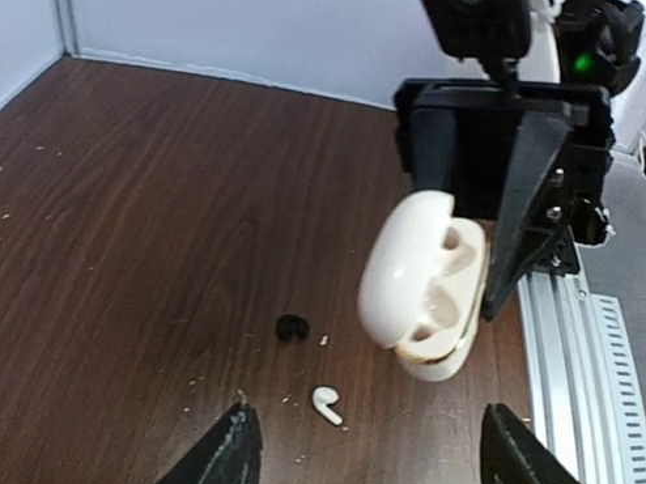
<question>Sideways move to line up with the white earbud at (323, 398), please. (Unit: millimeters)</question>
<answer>left 34 millimetres</answer>
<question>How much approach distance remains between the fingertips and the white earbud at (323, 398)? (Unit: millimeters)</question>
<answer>about 153 millimetres</answer>
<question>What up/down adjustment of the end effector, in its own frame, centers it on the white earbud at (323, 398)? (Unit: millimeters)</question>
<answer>down 173 millimetres</answer>
